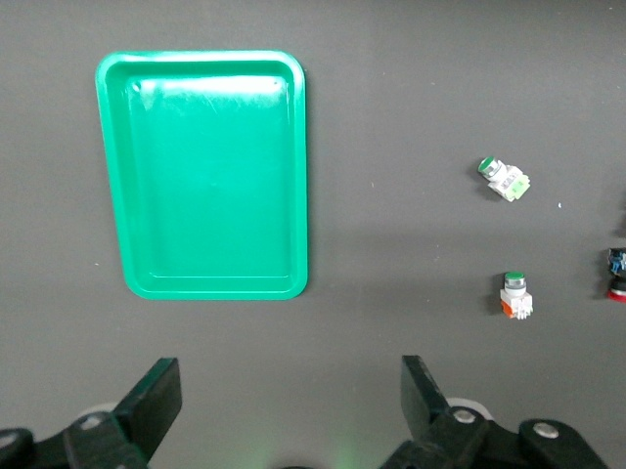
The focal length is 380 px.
The estimated width of the green tray at 201,176 is 0.267 m.
Relative to the camera, the green tray at 201,176 sits at a depth of 0.530 m.
